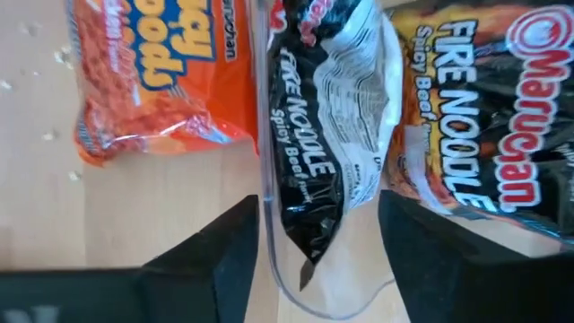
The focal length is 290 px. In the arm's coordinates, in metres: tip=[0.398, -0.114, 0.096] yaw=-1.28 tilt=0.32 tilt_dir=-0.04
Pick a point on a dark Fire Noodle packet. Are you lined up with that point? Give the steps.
Dark Fire Noodle packet: pixel (327, 144)
Where the gripper would land: (304, 199)
Error right in the picture ≈ 0.011 m
Error up in the picture ≈ 0.025 m
Picture right, in the arm's axes = (cos(yaw), sin(yaw)) = (cos(-1.28), sin(-1.28)) = (0.287, -0.958)
Picture up, in the arm's axes = (-sin(yaw), cos(yaw)) = (0.958, 0.287)
Move = error right × picture right + error up × picture up = 0.011 × (0.287, -0.958) + 0.025 × (0.958, 0.287) = (0.027, -0.003) m
Goal = tip + move = (0.398, -0.114) + (0.027, -0.003) = (0.425, -0.117) m
Length of the move = √(0.027² + (-0.003)²) = 0.027 m
Lined up (within 0.02 m)? 0.027 ≥ 0.02, so no
